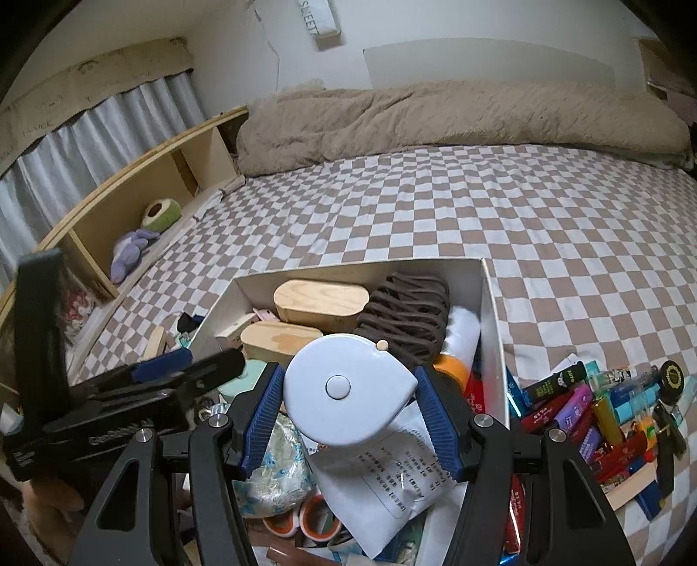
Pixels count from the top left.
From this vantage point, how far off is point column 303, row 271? The depth is 25.8 cm.
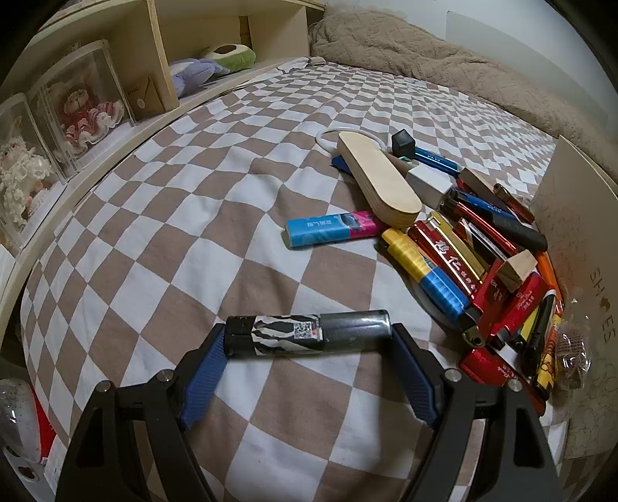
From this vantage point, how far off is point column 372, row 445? The depth is 8.2 cm.
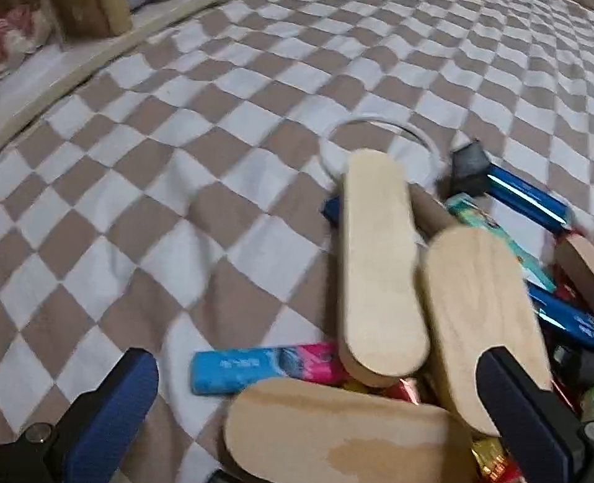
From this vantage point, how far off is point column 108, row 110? The depth is 28.7 cm.
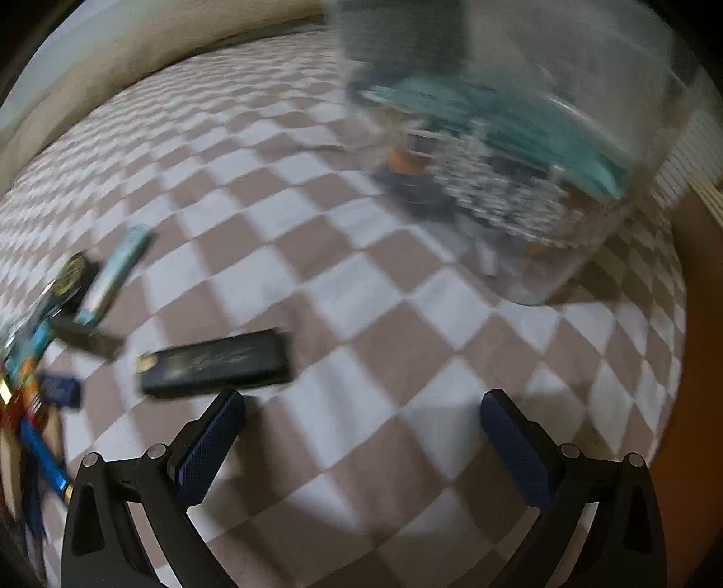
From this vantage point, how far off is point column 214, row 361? The depth is 11.1 cm.
